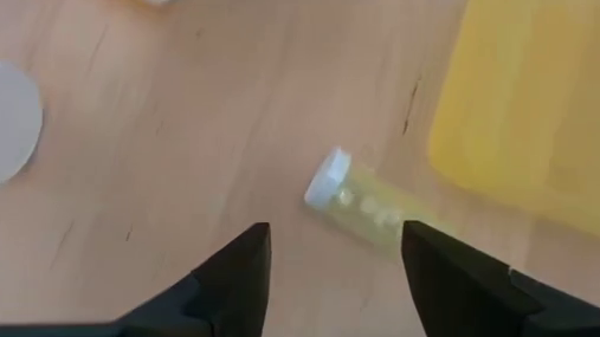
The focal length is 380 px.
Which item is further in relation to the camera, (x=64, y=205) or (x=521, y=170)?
(x=521, y=170)

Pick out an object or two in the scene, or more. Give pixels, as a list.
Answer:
- small clear bottle (356, 205)

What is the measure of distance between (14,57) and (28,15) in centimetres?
1.9

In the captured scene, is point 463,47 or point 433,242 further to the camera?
point 463,47

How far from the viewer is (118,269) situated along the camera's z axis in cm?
16.1

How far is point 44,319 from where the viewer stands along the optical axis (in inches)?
6.13

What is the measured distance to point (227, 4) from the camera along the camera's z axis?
177 mm

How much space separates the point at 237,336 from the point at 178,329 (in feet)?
0.084

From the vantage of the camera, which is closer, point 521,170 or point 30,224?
point 30,224

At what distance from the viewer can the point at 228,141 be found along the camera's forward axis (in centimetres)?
17.1

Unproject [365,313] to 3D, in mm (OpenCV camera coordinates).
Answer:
(29, 66, 169)

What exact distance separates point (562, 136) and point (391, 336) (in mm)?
129

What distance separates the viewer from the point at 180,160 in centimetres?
16.8

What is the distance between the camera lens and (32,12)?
16.8 cm

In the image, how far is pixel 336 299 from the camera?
169 mm

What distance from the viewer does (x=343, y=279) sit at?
0.558ft

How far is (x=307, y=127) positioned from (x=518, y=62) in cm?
11.2

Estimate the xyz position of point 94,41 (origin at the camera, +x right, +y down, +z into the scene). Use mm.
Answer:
(-91, -56, 169)
